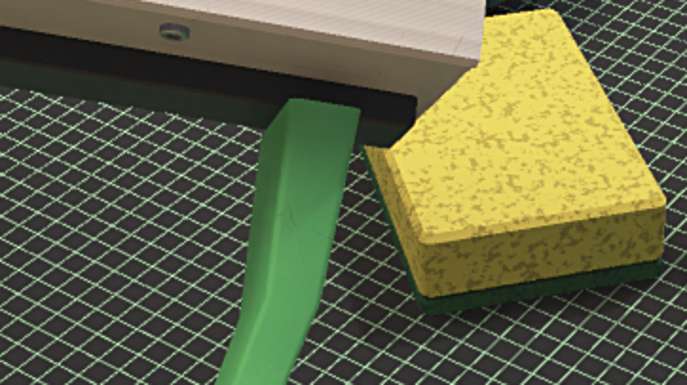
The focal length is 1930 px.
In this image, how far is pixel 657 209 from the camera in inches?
21.79

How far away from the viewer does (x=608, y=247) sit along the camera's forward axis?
0.558m

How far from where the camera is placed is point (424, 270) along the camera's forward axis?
21.67 inches

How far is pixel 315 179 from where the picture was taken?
32.2 cm

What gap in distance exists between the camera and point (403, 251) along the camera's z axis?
57.7cm

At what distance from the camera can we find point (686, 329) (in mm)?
551

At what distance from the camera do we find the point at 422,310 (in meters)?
0.560

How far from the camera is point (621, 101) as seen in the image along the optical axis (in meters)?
0.647
